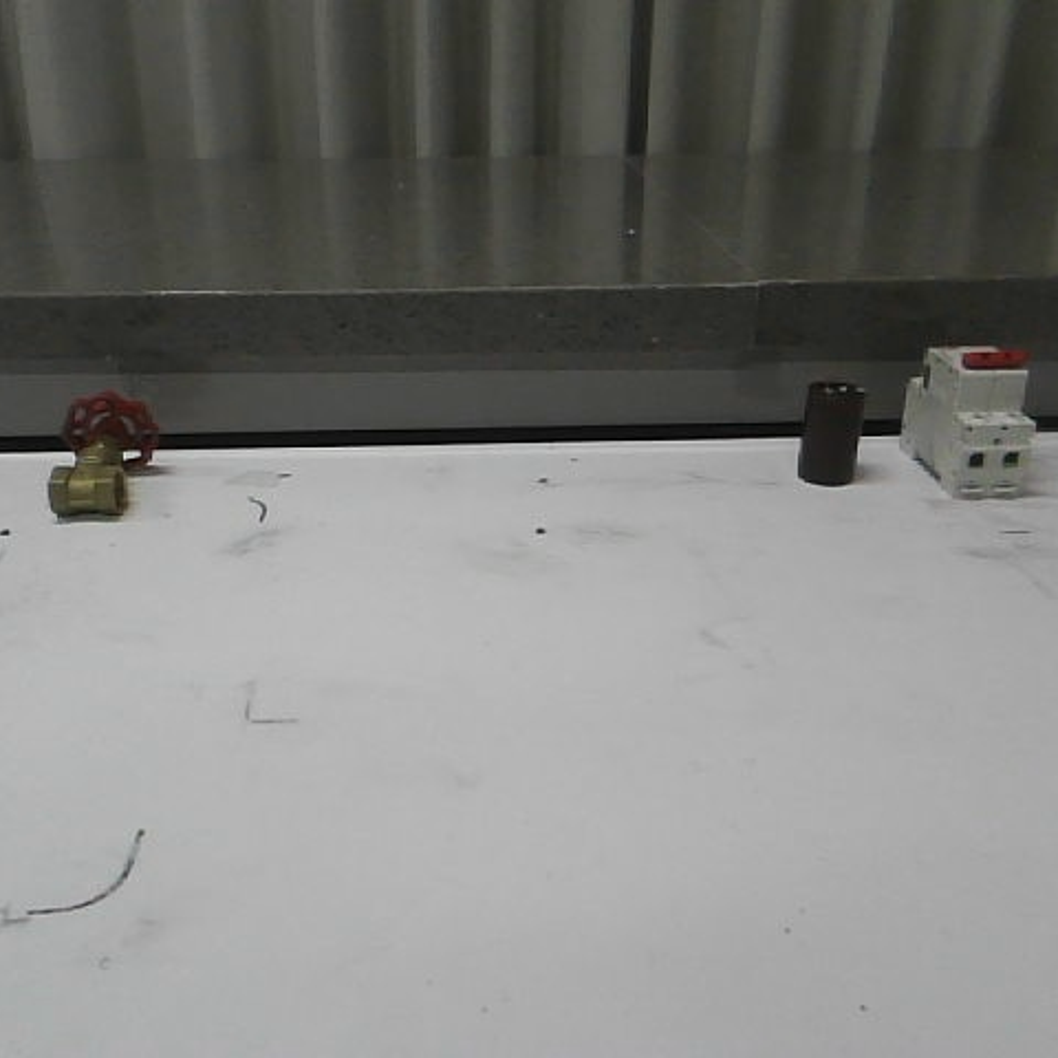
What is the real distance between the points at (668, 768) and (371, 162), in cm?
101.8
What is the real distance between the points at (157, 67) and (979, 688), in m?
1.18
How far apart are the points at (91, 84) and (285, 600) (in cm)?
94.3
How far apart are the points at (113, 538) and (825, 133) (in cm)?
104.6
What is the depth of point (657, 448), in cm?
64.6
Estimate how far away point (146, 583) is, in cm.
50.4
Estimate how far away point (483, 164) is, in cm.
125.4
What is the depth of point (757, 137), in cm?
120.4
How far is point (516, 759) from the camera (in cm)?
38.1
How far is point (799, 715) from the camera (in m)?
0.40
